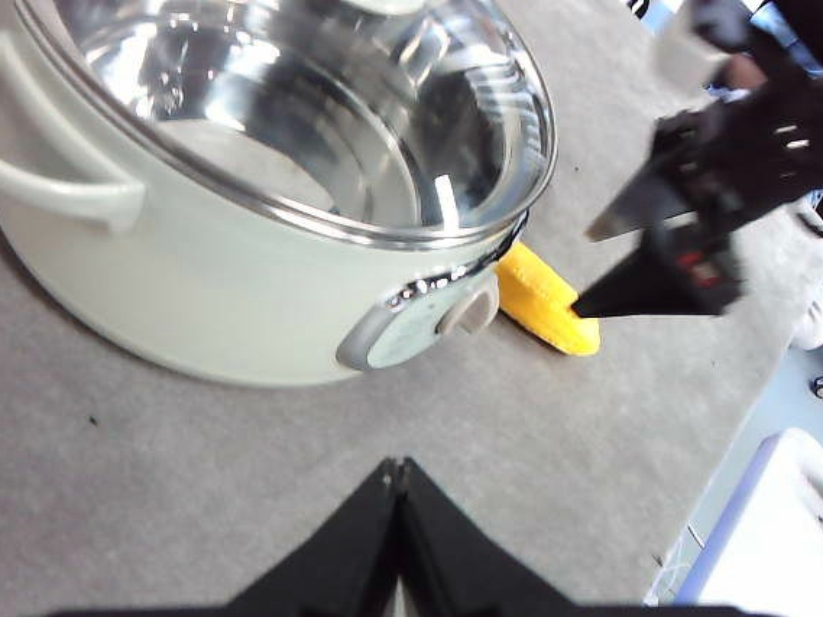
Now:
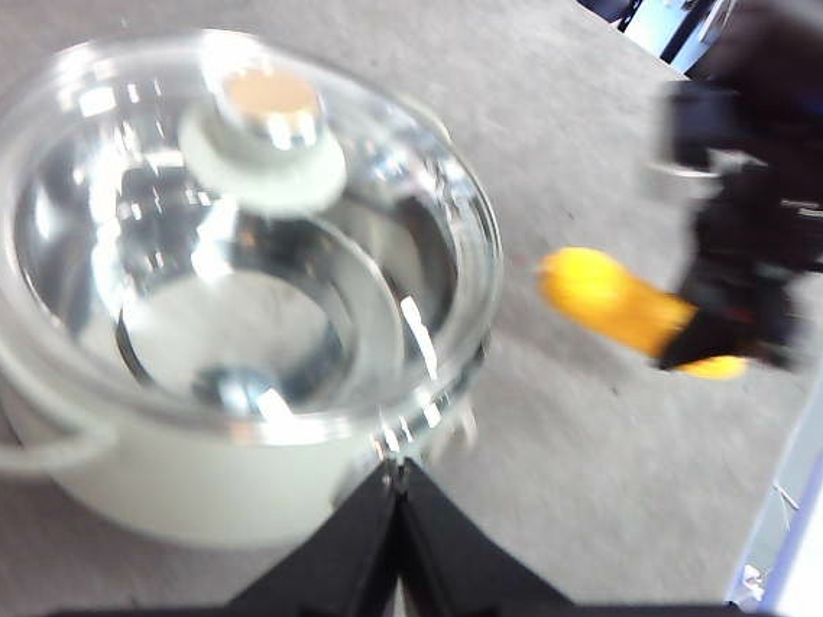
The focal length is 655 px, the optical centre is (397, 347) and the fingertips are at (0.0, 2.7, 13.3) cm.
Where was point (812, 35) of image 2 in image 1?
out of view
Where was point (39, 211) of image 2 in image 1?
out of view
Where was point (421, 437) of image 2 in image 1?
[451, 289]
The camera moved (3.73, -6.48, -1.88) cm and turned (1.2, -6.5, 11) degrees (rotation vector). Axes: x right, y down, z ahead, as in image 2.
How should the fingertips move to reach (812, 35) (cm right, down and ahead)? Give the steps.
In image 1: out of view, so can't triangulate
Depth by eye ≈ 27.0 cm
Right of the camera = (x − centre x) × depth / focal length = (812 − 397) × 27.0 / 655 = 17.1 cm
Down from the camera = (y − centre y) × depth / focal length = (35 − 347) × 27.0 / 655 = -12.9 cm
From the fingertips = (right, down, depth) − fingertips = (17.1, -12.9, 27.0) − (0.0, 2.7, 13.3) = (17.1, -15.6, 13.7) cm
Between the fingers? no
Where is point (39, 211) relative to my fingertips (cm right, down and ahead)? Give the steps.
In image 1: out of view, so can't triangulate
Depth by eye ≈ 30.3 cm
Right of the camera ≈ -16.4 cm
Down from the camera ≈ -6.3 cm
From the fingertips = (right, down, depth) − fingertips = (-16.4, -6.3, 30.3) − (0.0, 2.7, 13.3) = (-16.4, -9.0, 17.0) cm
Between the fingers? no
